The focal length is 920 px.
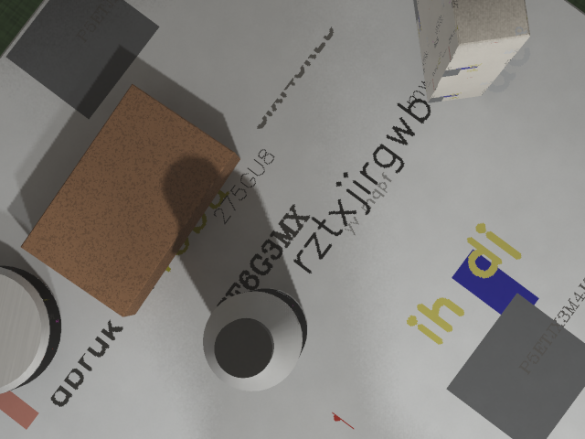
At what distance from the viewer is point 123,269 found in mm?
601

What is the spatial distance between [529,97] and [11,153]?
36.1cm

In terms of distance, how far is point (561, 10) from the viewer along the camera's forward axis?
63.5 centimetres

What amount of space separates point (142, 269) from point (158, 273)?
0.023m

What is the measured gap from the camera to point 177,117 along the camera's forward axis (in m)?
0.605

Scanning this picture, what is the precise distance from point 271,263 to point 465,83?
0.178 metres

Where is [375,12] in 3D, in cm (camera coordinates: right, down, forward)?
(5.7, -14.4, 64.1)

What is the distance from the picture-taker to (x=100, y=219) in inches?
23.78

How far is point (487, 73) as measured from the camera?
556 mm

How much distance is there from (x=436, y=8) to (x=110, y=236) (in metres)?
0.251

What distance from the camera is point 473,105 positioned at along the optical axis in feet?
2.081

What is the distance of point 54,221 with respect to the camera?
23.83 inches

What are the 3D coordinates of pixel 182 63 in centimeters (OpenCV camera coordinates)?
(-7.7, -10.8, 64.6)

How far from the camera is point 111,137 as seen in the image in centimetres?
60.7

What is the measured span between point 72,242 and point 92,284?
3.0cm

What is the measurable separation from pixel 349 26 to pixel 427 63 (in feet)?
0.219

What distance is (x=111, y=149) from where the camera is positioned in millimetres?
606

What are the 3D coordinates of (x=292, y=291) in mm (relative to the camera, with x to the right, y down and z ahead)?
(0, 49, 633)
